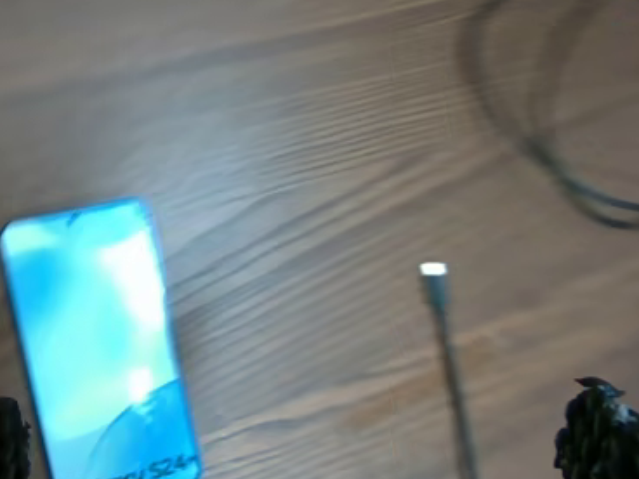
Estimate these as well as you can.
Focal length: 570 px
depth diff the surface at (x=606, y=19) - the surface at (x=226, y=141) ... 12 centimeters
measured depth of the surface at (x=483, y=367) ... 38 centimeters
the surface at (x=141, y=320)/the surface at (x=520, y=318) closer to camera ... the surface at (x=141, y=320)
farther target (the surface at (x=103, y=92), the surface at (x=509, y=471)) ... the surface at (x=509, y=471)
